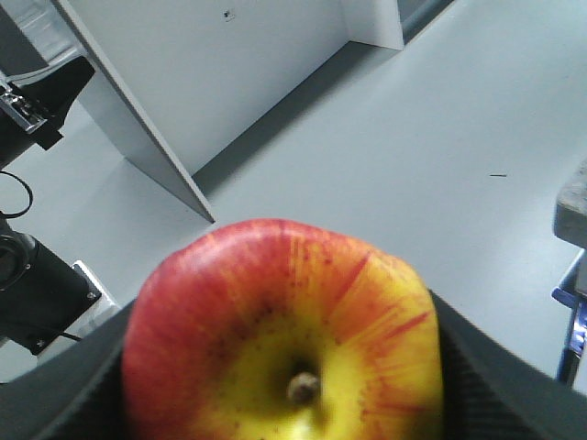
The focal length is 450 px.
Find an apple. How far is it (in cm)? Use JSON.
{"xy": [278, 329], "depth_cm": 8.8}
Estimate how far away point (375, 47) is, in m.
2.212
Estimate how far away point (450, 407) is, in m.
0.085
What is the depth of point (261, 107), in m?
2.117
